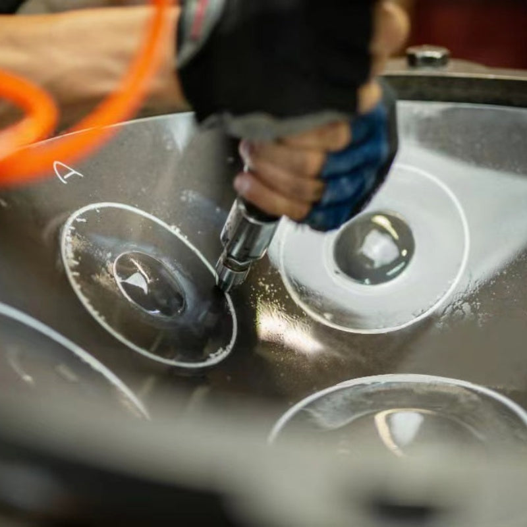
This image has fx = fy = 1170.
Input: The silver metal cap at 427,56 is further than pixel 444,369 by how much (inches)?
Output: 5.5 inches
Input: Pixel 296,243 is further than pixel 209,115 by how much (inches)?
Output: 7.7 inches
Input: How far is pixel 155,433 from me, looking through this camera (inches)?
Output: 24.0 inches
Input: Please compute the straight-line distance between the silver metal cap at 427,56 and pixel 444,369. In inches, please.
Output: 11.8 inches
